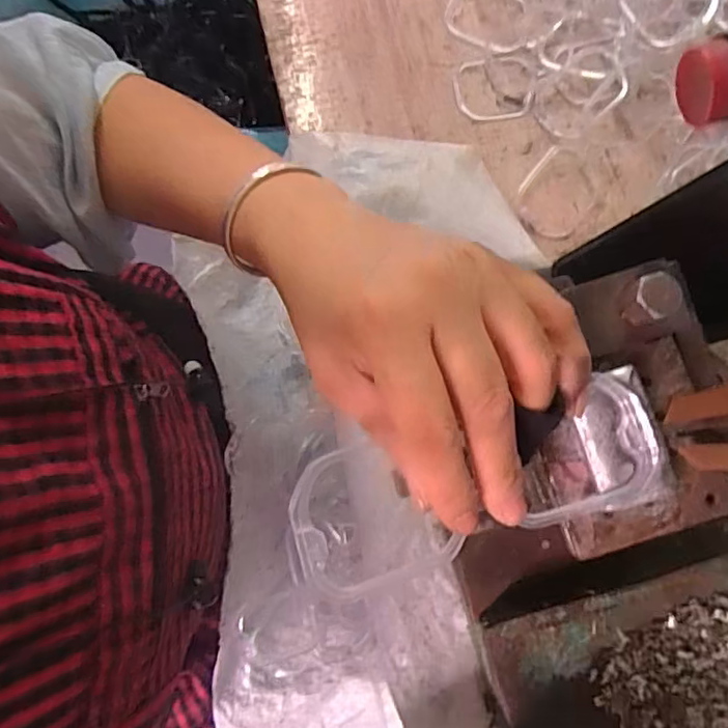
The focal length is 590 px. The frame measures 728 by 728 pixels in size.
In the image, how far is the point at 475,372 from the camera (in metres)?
0.207

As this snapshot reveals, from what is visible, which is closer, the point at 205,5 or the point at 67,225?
the point at 67,225

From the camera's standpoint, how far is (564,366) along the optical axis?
0.237 metres

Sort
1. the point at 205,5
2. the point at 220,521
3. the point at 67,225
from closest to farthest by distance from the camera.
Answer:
the point at 67,225
the point at 220,521
the point at 205,5

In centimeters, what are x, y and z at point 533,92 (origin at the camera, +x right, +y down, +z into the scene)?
(15.1, -24.1, 52.8)

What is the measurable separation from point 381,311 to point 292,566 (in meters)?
0.407

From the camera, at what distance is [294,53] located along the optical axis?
20.84 inches

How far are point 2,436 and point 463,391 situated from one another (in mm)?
190

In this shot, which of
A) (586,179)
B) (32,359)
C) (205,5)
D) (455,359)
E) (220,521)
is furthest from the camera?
(205,5)

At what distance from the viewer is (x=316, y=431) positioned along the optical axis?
55.1 centimetres

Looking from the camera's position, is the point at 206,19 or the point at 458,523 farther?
the point at 206,19

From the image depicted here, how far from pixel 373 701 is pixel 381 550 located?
23.3 cm

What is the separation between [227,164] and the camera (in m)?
0.325

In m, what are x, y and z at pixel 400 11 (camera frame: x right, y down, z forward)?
(0.034, -0.322, 0.542)

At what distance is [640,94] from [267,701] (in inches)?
24.40

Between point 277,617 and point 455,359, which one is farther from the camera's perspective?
point 277,617

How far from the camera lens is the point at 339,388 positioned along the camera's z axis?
0.236m

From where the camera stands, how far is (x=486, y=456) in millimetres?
215

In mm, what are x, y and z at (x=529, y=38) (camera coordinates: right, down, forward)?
(149, -293, 535)

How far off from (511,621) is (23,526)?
0.268m

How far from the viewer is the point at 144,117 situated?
34.1 cm

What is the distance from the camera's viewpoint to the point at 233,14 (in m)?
1.321

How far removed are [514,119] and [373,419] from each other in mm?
396
